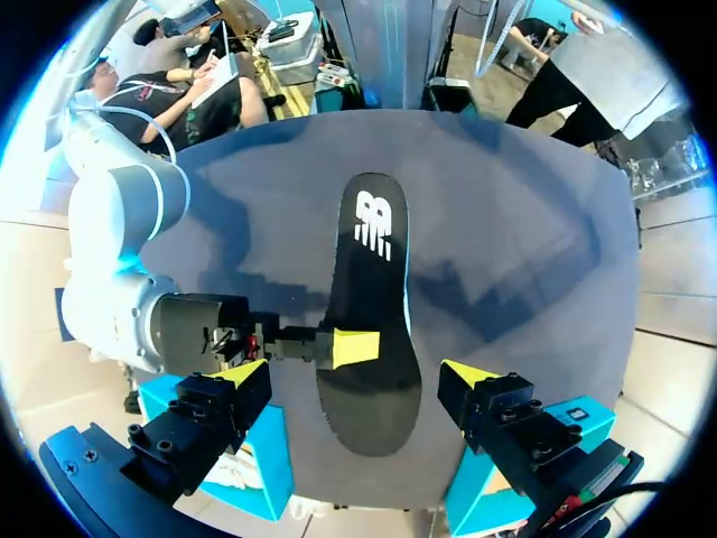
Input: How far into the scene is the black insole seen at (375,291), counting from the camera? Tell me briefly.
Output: Looks like 18.3 cm.
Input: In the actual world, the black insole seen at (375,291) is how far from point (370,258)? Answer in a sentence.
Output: I'd say 2.7 cm.
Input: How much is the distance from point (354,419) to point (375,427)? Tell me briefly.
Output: Best guess: 2.1 cm.
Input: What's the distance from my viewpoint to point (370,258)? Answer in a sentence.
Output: I'd estimate 18.7 cm.
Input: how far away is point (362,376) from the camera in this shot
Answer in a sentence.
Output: Point (362,376) sits about 17.9 cm away.
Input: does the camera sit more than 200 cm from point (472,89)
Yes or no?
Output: no
